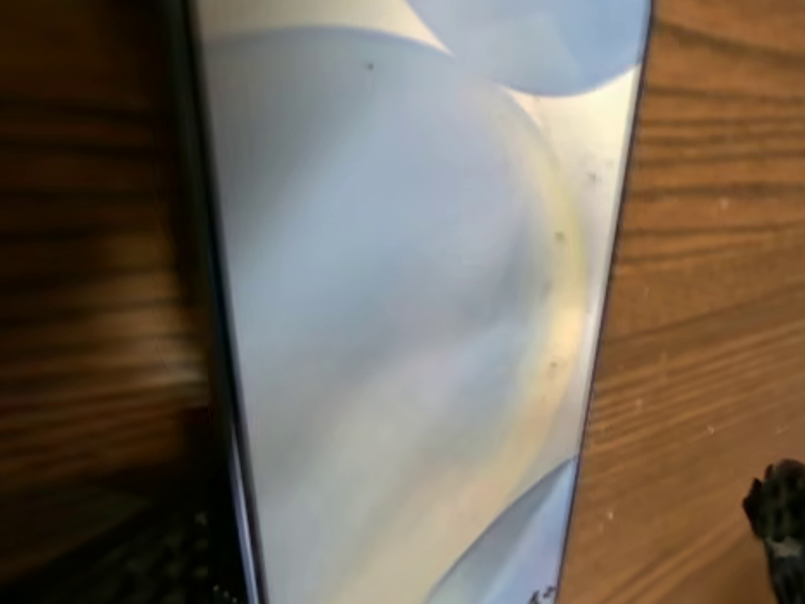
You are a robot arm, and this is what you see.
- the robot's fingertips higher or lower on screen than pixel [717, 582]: Higher.
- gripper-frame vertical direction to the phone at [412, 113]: Up.
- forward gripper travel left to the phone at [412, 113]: 14 millimetres.
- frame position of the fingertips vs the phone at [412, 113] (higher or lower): Lower.
